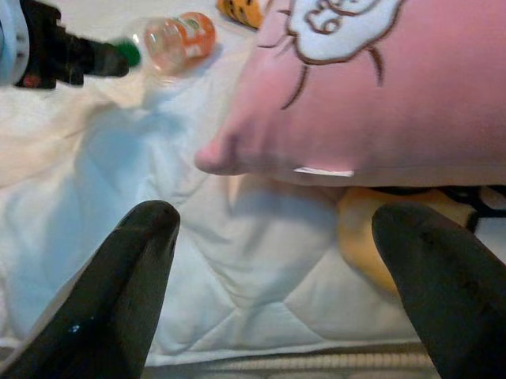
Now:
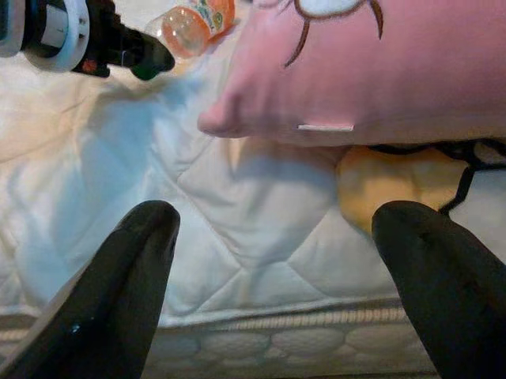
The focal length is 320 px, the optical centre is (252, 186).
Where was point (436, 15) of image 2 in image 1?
[437, 67]
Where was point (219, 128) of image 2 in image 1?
[215, 166]
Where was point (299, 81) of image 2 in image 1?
[297, 124]
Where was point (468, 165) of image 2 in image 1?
[473, 210]
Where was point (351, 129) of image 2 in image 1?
[350, 174]
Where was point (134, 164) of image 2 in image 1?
[131, 195]
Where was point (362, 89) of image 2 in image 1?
[361, 135]
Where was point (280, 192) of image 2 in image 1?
[278, 230]
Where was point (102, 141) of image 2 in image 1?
[101, 170]
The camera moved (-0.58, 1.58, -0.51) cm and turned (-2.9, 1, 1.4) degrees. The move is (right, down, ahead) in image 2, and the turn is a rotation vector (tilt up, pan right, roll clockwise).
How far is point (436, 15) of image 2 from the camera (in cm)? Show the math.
Same point in image 1: (437, 67)
Lens distortion: small
Without the rotation = (437, 67) rotated by (2.9, -1, -1.4) degrees = (430, 45)
Parallax in y = 45 - 15 = 30 px
Pixels from centre = 45 - 186 = -141 px
Depth = (focal length · move down - pixels from centre · move ahead) / parallax = (320 · 1.58 - (-141) · (-0.51)) / 30 = (505.6 - 71.91) / 30 = 433.69 / 30 = 14.5 cm
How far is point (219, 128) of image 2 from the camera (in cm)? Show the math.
Same point in image 1: (215, 166)
Lens distortion: small
Without the rotation = (215, 166) rotated by (2.9, -1, -1.4) degrees = (208, 151)
Parallax in y = 151 - 128 = 23 px
Pixels from centre = 151 - 186 = -35 px
Depth = (focal length · move down - pixels from centre · move ahead) / parallax = (320 · 1.58 - (-35) · (-0.51)) / 23 = (505.6 - 17.85) / 23 = 487.75 / 23 = 21.2 cm
